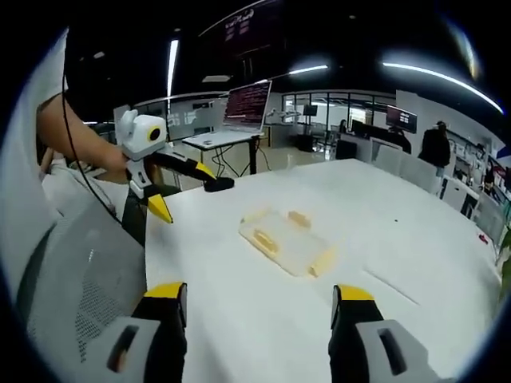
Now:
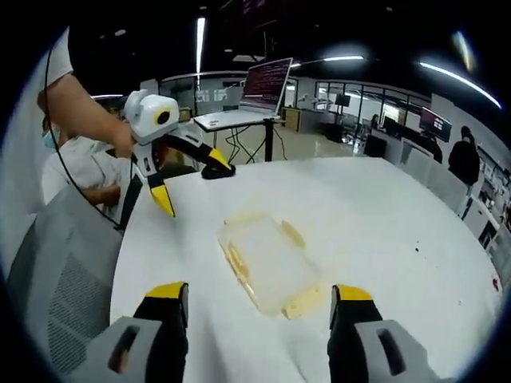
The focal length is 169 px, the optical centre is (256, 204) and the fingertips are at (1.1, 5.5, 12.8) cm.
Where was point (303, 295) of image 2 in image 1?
[320, 260]
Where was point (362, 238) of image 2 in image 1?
[352, 218]
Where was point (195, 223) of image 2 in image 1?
[212, 226]
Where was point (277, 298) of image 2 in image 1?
[302, 265]
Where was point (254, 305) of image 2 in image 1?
[285, 271]
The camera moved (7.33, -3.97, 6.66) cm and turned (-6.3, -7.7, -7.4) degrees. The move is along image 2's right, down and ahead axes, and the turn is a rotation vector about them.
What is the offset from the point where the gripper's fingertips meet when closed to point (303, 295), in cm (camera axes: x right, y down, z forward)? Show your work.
In image 1: (320, 260)
Lens distortion: too large to triangulate
Depth by eye ≈ 19.9 cm
Right of the camera ≈ 6.4 cm
Down from the camera ≈ 12.3 cm
Offset = (right, down, depth) − fingertips = (6.4, 12.3, 19.9) − (1.1, 5.5, 12.8) = (5.3, 6.8, 7.1) cm
If I closed now, would that point be between the fingertips? no
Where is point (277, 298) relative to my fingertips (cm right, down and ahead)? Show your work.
In image 1: (302, 265)
Lens distortion: too large to triangulate
Depth by eye ≈ 19.7 cm
Right of the camera ≈ 2.8 cm
Down from the camera ≈ 12.5 cm
Offset = (right, down, depth) − fingertips = (2.8, 12.5, 19.7) − (1.1, 5.5, 12.8) = (1.7, 7.0, 6.9) cm
If I closed now, would that point be between the fingertips? no
